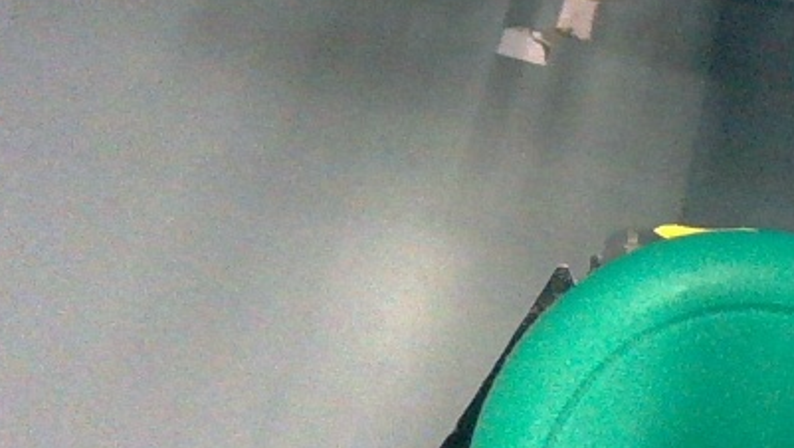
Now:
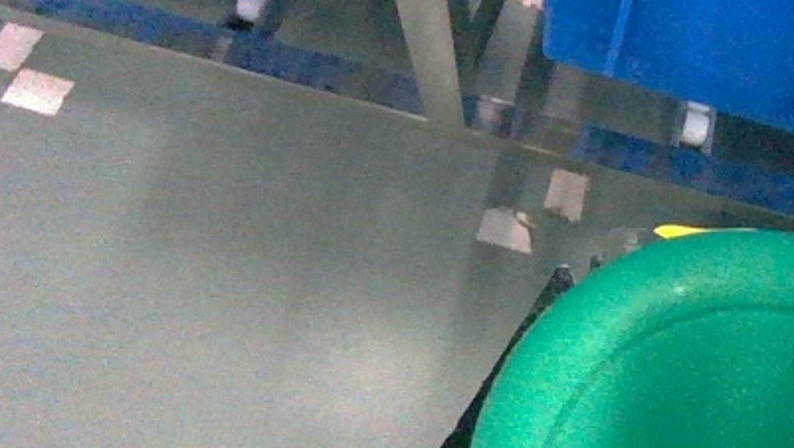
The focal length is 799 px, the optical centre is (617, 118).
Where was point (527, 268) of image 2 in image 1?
[541, 84]
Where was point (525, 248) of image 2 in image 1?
[540, 61]
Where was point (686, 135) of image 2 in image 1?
out of view
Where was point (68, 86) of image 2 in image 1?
out of view
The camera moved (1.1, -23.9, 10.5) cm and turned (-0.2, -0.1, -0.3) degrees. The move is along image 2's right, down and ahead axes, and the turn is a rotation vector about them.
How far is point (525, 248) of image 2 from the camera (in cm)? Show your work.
Match in image 1: (540, 61)
Lens distortion: small
With the camera's turn undone = (540, 61) rotated by (0.2, 0.1, 0.3) degrees = (542, 58)
Shift in y = 58 − 248 = -190 px
Pixels from centre = 58 − 118 = -60 px
Depth = (focal length × move down − pixels from centre × move ahead) ÷ shift = (799 × (-23.9) − (-60) × 10.5) ÷ (-190) = (-19096.1 − (-630)) ÷ (-190) = -18466.1 ÷ (-190) = 97.2 cm
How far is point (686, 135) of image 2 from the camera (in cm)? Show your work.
Match in image 1: out of view, so can't triangulate
Depth ≈ 77.1 cm
